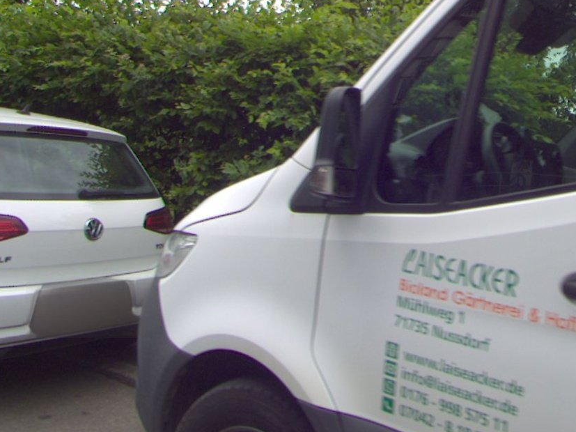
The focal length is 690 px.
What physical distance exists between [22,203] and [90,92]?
2.24m

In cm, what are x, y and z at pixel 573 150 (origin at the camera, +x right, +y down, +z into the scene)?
(72, -16, 164)

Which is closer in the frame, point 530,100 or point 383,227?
point 530,100

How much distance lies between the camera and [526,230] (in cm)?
163

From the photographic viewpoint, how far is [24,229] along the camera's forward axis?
11.5ft

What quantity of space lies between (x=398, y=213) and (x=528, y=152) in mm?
424

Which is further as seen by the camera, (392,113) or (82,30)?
(82,30)

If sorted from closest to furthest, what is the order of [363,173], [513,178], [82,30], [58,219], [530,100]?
[530,100] → [513,178] → [363,173] → [58,219] → [82,30]

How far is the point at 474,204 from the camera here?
1.76 metres

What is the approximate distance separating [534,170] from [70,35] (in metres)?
4.74

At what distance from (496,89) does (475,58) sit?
9 cm

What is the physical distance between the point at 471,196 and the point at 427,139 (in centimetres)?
28

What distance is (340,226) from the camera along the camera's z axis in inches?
79.9

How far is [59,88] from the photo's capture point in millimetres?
5786

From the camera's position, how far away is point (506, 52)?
1.70 m

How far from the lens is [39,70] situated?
5.95 meters

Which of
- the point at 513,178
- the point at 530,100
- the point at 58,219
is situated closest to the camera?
the point at 530,100

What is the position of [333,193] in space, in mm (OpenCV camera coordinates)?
(123, -56, 1781)

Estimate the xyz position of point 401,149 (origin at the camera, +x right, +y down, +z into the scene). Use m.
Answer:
(0.34, -0.19, 2.00)

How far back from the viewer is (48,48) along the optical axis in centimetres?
585

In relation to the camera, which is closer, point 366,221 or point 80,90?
point 366,221

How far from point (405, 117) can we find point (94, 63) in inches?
156

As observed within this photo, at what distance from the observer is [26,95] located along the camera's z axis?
21.6 ft
